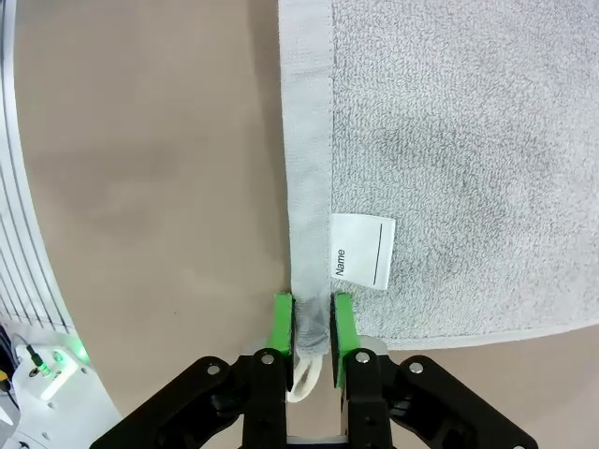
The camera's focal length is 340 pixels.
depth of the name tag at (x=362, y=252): 140 mm.
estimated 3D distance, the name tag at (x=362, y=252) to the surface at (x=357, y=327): 36 mm.
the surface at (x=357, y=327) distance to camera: 149 mm.
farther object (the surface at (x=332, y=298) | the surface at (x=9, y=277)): The surface at (x=9, y=277).
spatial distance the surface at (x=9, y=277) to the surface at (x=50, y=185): 379 mm.
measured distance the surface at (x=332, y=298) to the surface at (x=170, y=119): 103 mm.
